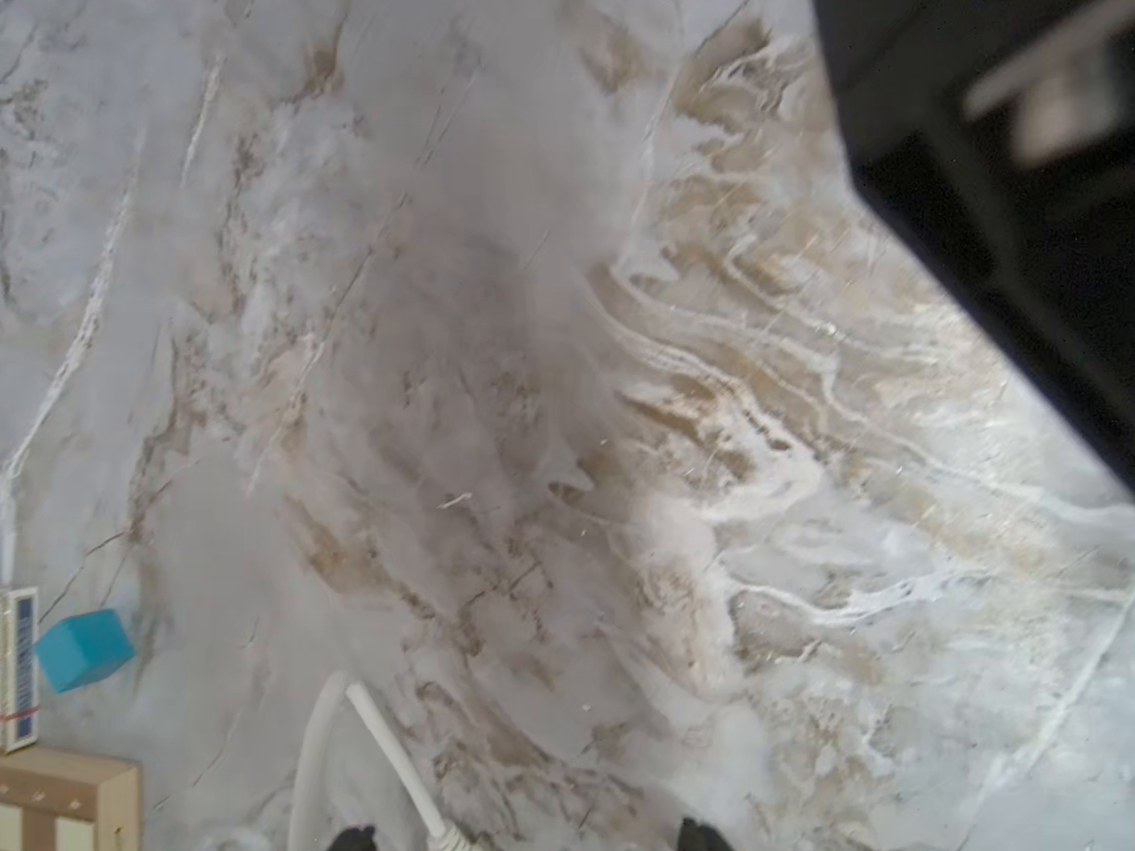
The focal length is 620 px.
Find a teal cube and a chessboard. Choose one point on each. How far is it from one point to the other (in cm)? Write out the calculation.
Teal cube: at (80, 651), depth ≈ 33.0 cm
Chessboard: at (37, 813), depth ≈ 34.0 cm
Gap in the image plane ≈ 9.0 cm
Depth gap = 34.0 - 33.0 = 1.0 cm
Distance = √(gap in the image plane² + depth gap²) = √(9.0² + 1.0²) = 9.1 cm
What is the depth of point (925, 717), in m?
0.255
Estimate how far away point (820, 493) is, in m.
0.263
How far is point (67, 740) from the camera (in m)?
0.372
